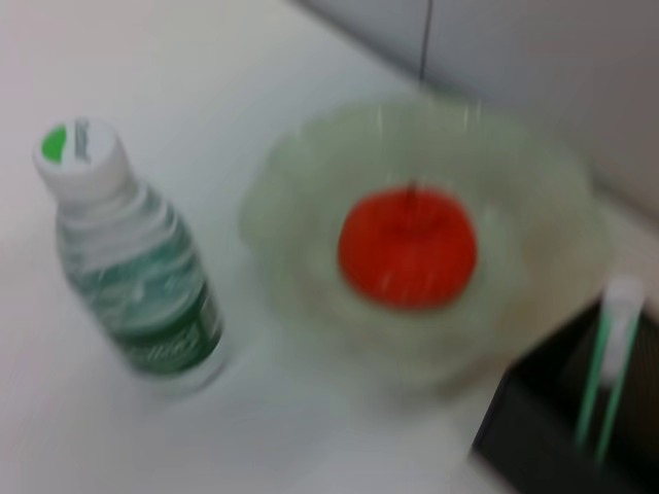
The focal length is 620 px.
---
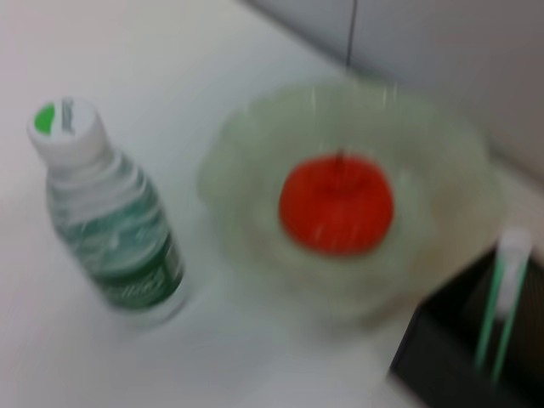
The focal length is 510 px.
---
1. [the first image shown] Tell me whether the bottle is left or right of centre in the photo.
left
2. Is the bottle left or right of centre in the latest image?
left
